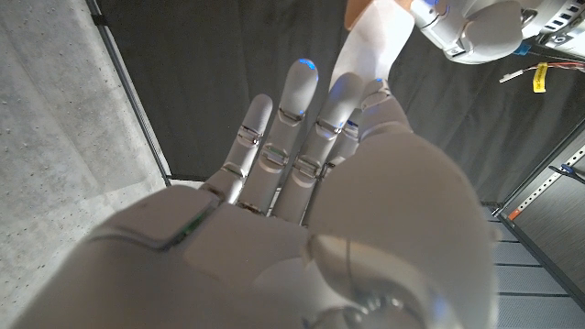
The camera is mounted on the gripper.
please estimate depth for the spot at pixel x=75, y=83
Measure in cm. Around 56.8cm.
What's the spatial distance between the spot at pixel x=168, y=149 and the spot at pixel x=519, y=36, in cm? roughly 95.9cm
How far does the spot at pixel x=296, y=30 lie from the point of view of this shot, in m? About 0.597m.
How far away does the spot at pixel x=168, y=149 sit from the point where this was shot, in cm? 83.4cm or so.
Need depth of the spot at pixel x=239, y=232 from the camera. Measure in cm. Estimated at 6.4cm.
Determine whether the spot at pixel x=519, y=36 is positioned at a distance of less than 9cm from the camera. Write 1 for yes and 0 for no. 0
